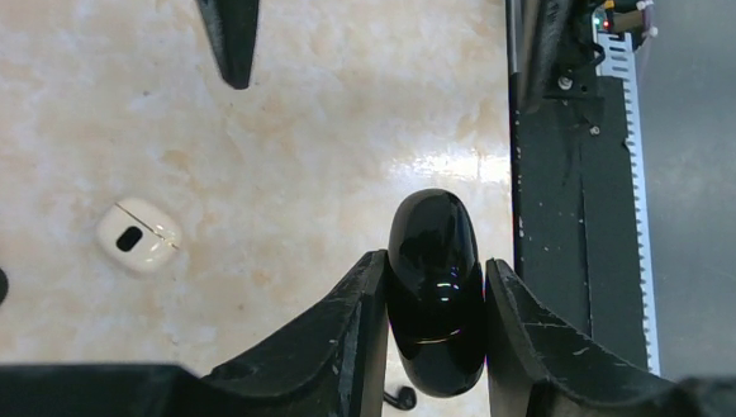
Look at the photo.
Input: Along the viewing direction, how far away is the surface at (333,161)?
Output: 45.8 cm.
Input: Estimate the true distance between the surface at (332,155) and the surface at (535,369).
Output: 39.5 cm.
Input: Check the photo: how much farther is the surface at (310,137) than the surface at (535,369)?
Output: 38.6 cm.
